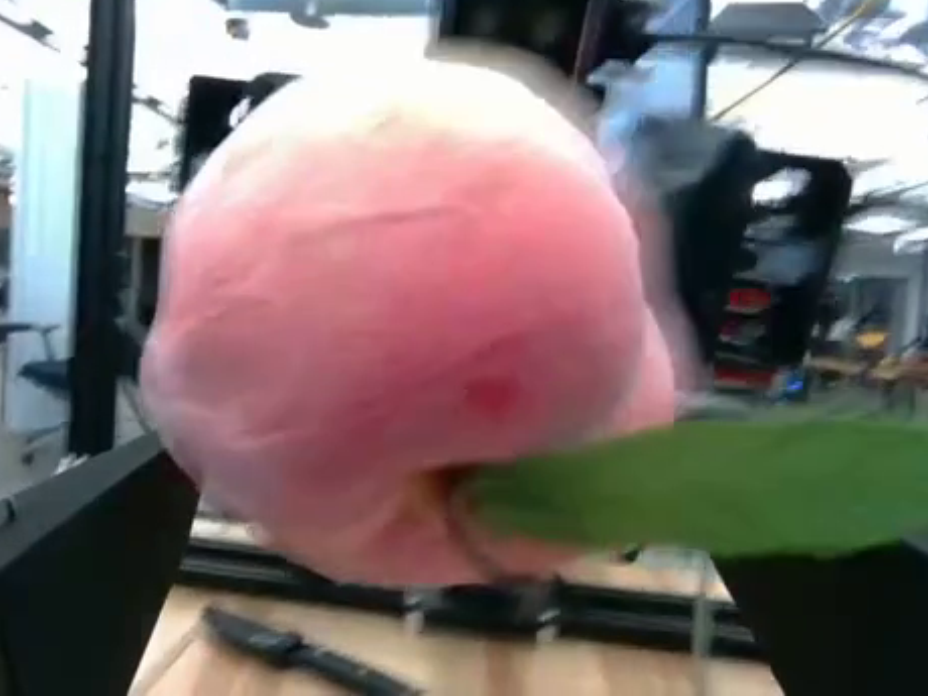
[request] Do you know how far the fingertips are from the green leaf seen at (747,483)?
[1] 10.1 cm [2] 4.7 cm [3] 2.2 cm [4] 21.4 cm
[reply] 2
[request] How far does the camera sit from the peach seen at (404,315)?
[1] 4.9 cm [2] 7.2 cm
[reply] 2
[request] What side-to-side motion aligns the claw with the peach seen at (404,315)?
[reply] Left 0.8 cm
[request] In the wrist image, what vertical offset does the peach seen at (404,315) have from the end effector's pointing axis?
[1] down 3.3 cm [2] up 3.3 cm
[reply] 2
